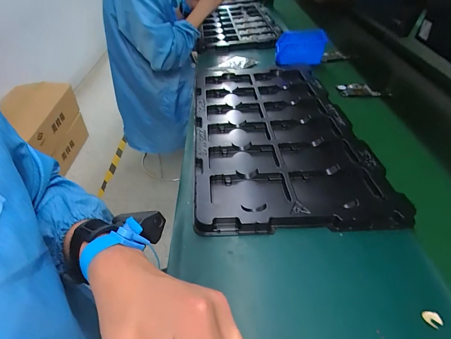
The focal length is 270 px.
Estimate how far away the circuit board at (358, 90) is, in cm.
68.8
